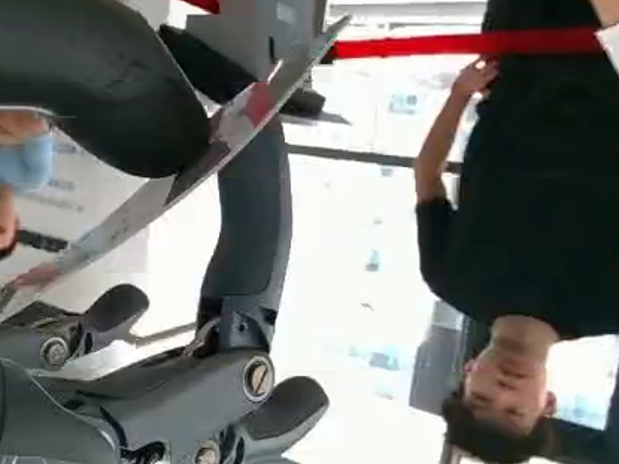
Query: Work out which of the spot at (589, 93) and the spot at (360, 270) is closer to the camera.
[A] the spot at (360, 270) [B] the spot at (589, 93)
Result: B
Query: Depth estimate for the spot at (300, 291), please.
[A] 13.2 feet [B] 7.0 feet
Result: A
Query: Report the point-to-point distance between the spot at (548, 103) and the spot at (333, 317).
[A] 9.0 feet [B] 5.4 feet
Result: A
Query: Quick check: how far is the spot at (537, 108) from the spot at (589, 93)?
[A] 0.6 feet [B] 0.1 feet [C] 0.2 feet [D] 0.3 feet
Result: D
